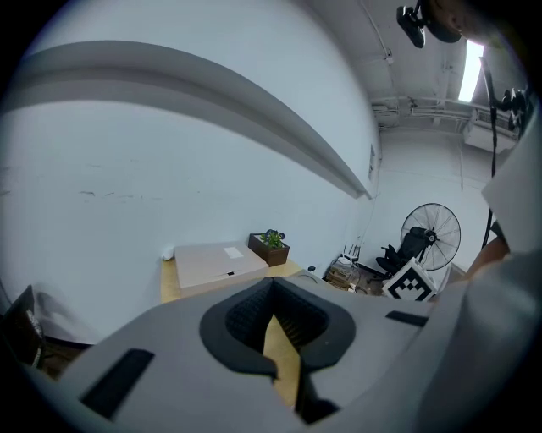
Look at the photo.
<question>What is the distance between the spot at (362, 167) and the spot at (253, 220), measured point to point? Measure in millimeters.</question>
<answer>roughly 1493 millimeters</answer>
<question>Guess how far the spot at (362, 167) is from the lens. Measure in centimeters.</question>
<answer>130.9 centimeters from the camera.</answer>
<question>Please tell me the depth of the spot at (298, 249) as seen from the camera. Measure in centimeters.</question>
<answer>Somewhere near 105.9 centimeters.</answer>
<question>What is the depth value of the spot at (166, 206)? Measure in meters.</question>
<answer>It's roughly 0.411 meters from the lens.</answer>
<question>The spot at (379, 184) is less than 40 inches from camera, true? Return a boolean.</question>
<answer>false</answer>
